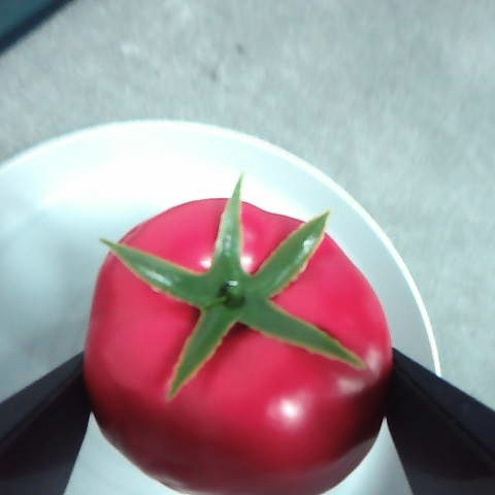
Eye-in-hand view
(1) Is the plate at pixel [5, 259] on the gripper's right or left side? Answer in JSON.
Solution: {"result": "left"}
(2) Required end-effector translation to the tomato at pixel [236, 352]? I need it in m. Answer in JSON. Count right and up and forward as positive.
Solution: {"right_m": -0.001, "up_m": 0.020, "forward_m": -0.027}
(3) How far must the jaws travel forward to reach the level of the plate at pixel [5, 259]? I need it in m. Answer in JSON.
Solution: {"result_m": 0.054}
